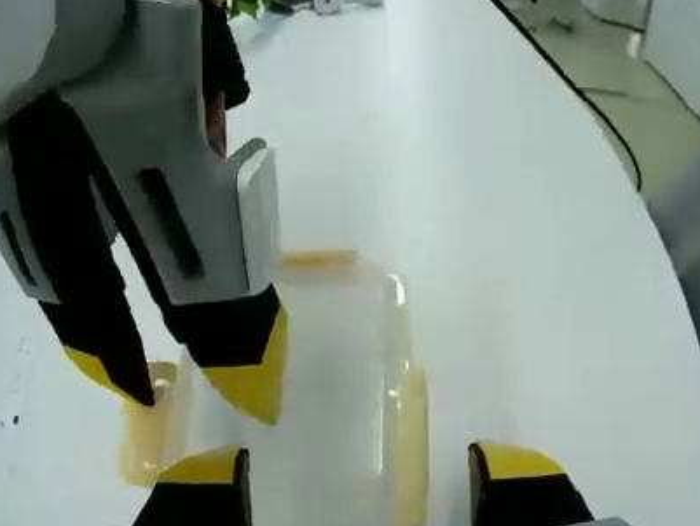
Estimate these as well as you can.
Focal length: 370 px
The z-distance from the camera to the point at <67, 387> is 243 millimeters.
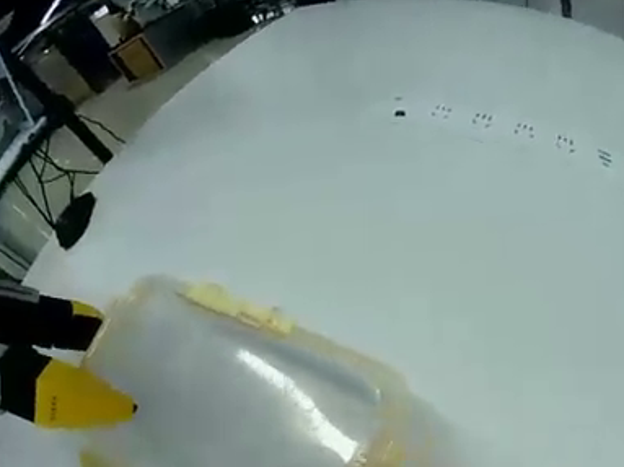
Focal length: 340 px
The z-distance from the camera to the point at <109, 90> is 4086 millimeters.
